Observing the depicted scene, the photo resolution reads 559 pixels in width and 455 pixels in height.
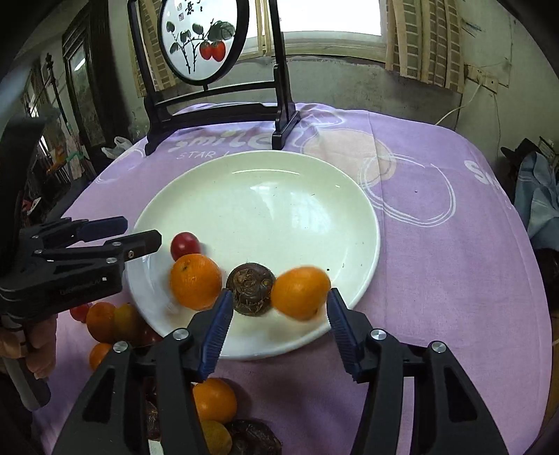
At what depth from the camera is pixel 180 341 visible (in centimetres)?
6.9

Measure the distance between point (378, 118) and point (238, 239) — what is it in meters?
0.391

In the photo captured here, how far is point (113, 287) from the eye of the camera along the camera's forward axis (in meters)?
0.091

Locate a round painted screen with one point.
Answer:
(202, 42)

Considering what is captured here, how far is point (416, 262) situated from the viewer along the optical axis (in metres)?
0.178

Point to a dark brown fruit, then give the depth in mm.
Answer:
(250, 288), 158 mm

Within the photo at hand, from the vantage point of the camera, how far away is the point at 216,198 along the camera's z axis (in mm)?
262

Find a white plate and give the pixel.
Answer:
(265,195)

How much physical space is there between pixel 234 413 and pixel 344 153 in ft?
1.116

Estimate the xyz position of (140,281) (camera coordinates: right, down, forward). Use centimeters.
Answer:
(-13.1, 4.0, 16.8)

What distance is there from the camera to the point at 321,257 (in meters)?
0.196

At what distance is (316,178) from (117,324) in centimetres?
26.3

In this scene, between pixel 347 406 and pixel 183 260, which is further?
pixel 183 260

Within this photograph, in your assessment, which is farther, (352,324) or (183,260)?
(183,260)

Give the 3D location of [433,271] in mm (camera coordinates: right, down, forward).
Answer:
(149, 32, 169)

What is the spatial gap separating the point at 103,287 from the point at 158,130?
1.688ft

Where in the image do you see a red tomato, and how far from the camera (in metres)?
(184, 245), 0.185 metres

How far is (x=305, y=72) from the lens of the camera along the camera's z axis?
29.49 inches

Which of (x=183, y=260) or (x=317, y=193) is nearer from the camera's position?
(x=183, y=260)

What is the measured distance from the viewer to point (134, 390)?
0.047 m

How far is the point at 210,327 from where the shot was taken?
8.2 cm
